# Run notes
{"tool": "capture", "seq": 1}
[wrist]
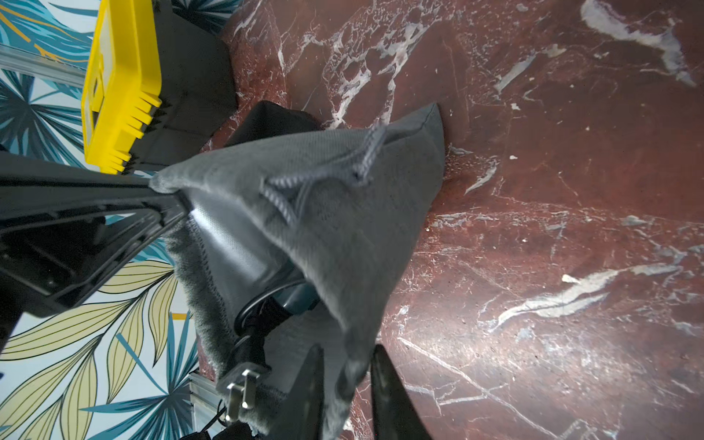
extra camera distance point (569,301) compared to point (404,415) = 0.133 m
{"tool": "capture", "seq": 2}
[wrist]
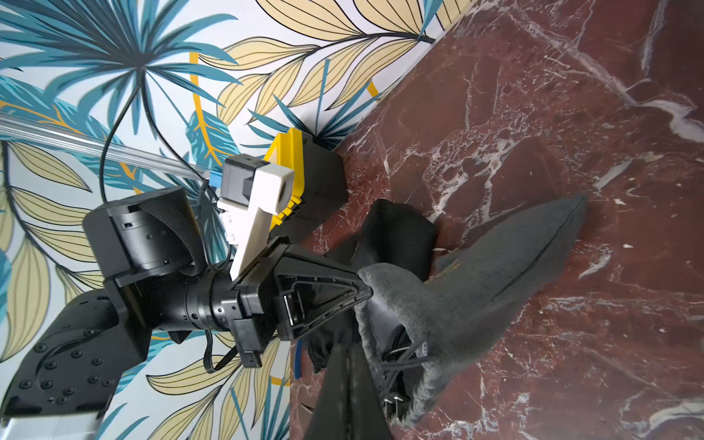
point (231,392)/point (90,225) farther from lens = point (231,392)
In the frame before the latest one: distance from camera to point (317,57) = 0.353 m
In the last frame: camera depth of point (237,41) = 0.483 m
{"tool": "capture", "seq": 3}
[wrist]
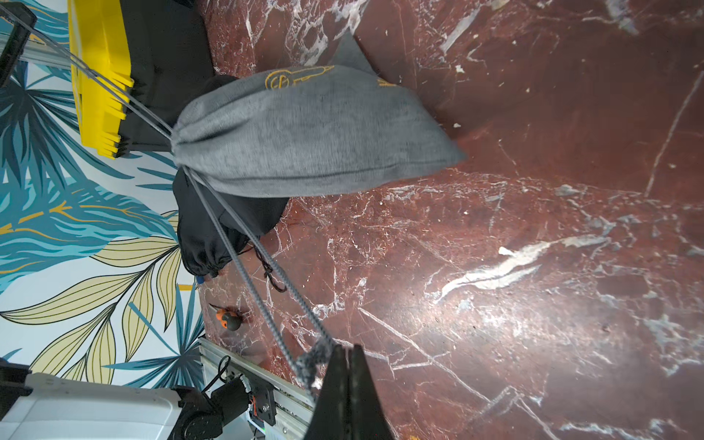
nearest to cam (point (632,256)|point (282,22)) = point (632,256)
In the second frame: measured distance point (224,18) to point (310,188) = 0.326 m
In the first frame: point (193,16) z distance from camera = 0.512 m
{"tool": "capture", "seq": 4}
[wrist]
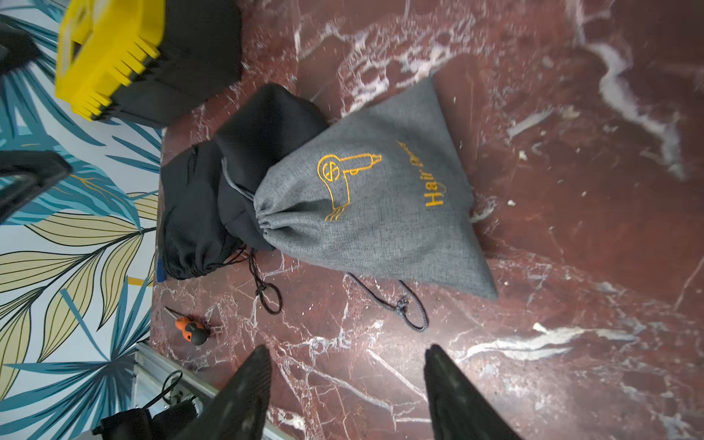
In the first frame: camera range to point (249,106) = 0.461 m
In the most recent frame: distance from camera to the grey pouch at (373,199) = 0.209 m
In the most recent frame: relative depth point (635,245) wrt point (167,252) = -0.200 m
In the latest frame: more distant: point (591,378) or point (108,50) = point (108,50)
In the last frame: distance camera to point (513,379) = 0.215 m
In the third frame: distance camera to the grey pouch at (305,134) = 0.165 m
